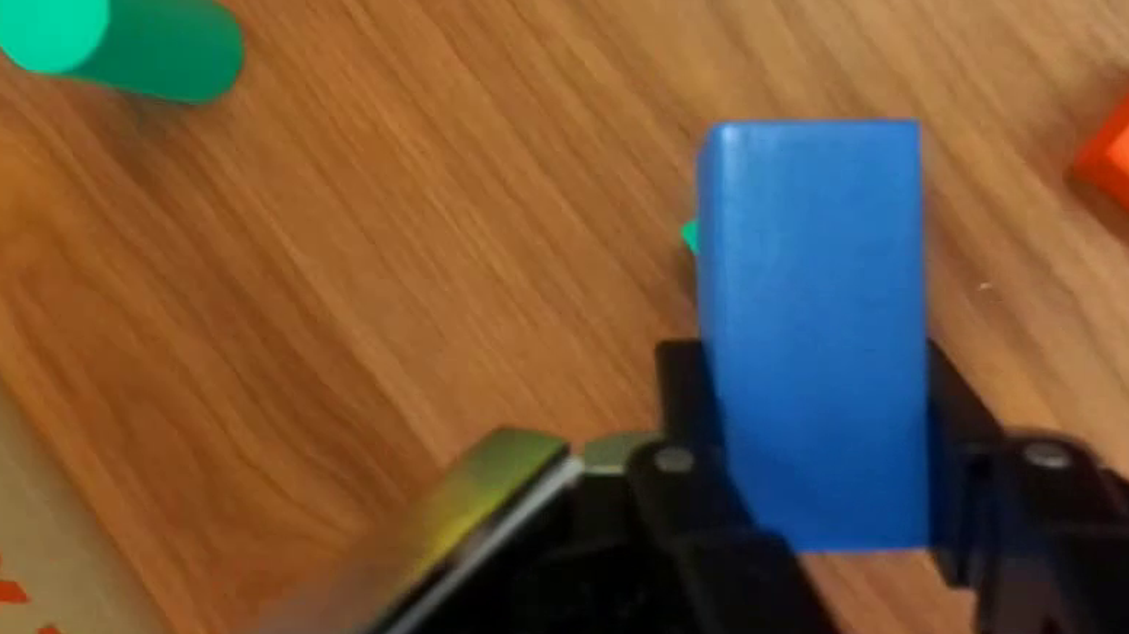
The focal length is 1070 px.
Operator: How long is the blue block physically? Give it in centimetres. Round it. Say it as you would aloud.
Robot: Six centimetres.
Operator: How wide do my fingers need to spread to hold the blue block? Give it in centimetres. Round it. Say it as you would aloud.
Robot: Three centimetres.
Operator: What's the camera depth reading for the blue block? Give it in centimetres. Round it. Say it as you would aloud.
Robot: Sixteen centimetres.
